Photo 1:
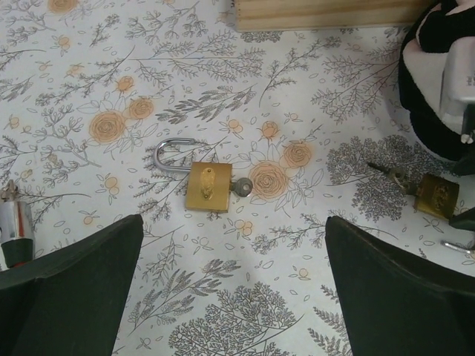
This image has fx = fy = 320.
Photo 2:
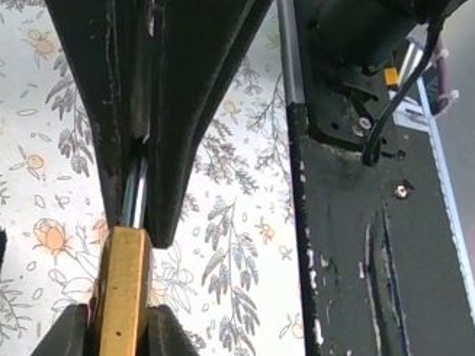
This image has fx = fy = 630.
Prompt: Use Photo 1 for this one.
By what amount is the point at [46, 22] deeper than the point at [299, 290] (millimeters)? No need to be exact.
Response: 122 millimeters

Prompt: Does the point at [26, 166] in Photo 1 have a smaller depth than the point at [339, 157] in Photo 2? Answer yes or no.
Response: Yes

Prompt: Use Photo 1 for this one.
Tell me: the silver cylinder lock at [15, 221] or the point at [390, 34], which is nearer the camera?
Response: The silver cylinder lock at [15, 221]

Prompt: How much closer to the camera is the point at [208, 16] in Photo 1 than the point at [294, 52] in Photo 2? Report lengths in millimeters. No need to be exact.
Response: 110 millimeters

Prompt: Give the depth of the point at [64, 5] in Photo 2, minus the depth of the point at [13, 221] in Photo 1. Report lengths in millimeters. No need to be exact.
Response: -173 millimeters

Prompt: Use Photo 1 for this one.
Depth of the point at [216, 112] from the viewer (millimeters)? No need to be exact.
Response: 343 millimeters

